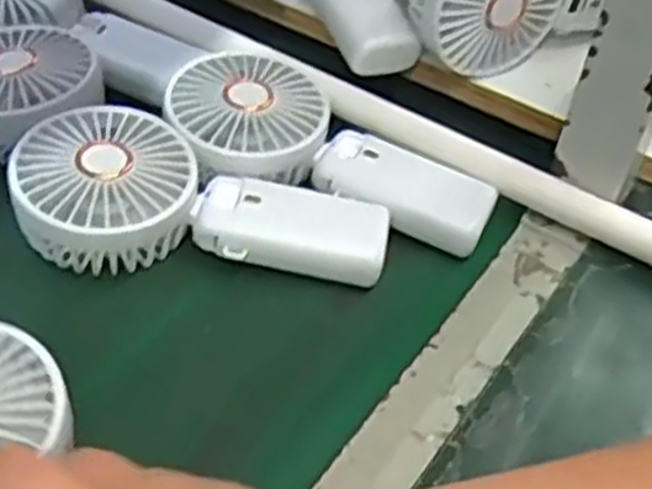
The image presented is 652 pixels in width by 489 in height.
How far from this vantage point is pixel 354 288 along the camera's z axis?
448 mm

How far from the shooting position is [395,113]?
507 mm

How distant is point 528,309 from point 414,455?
4.07 inches

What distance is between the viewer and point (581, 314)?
427mm

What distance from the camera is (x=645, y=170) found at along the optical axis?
0.501 meters

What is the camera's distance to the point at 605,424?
38.9 centimetres

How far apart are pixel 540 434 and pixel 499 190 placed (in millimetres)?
149

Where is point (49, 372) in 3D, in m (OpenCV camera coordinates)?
(-0.107, 0.050, 0.352)

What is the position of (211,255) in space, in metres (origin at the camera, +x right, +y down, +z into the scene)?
(-0.057, 0.005, 0.448)

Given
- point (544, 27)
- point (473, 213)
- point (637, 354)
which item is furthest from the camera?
point (544, 27)

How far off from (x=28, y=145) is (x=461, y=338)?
0.744 feet

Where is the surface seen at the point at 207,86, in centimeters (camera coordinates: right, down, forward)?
(-6.3, -8.4, 48.5)

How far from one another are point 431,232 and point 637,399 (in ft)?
0.429

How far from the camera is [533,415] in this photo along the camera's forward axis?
38.7cm

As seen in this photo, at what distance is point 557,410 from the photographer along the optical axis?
0.390m

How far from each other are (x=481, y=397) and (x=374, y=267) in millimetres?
83

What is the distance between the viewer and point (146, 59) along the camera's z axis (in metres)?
0.531

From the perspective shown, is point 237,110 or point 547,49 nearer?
point 237,110

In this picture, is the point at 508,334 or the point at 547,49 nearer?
the point at 508,334

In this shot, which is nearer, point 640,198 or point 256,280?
point 256,280

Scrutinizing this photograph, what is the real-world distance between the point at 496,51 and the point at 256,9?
6.41 inches

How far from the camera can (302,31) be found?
580 mm

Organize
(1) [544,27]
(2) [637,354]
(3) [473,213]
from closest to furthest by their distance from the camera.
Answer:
(2) [637,354] → (3) [473,213] → (1) [544,27]
